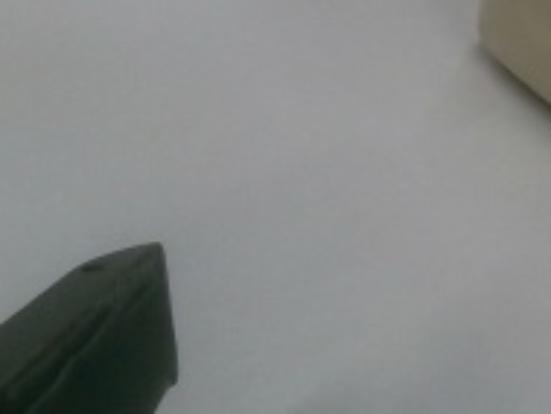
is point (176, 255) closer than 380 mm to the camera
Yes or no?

Yes.

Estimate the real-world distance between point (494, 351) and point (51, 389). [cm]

11.2 cm.

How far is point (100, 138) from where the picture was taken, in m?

0.196 m.

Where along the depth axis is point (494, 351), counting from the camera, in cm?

14.9 cm.

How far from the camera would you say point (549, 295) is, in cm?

16.1 cm.

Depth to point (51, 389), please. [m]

0.069 m.

